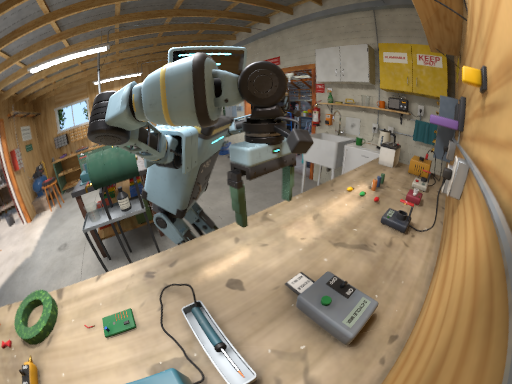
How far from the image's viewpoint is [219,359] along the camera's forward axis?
26.9cm

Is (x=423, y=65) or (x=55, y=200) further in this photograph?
(x=55, y=200)

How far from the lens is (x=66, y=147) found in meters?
3.433

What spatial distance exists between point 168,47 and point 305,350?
204.70 inches

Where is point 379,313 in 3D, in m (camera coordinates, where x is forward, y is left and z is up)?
(0.323, -0.280, -0.275)

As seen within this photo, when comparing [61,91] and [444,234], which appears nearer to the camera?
[444,234]

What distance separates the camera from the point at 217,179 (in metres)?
3.517

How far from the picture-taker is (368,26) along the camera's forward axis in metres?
1.594

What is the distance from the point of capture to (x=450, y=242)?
0.328 meters

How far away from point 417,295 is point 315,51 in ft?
9.570

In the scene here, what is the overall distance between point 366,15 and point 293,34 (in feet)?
4.410

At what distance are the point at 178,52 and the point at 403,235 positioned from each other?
1.035 metres

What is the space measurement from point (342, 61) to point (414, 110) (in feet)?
3.534

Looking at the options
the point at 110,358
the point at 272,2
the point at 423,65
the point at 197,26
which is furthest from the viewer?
the point at 197,26

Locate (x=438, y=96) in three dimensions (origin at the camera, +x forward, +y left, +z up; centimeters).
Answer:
(117.7, -181.0, 94.7)

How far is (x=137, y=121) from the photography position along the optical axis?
278 mm

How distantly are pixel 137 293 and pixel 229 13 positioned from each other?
3.757 meters

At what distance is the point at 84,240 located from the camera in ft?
6.023

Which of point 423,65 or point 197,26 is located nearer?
point 423,65

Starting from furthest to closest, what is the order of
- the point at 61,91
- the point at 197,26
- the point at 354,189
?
the point at 61,91
the point at 197,26
the point at 354,189

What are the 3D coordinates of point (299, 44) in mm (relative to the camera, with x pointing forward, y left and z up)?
(2543, -715, 2426)

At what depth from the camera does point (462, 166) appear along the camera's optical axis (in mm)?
341

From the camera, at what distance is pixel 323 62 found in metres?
2.154
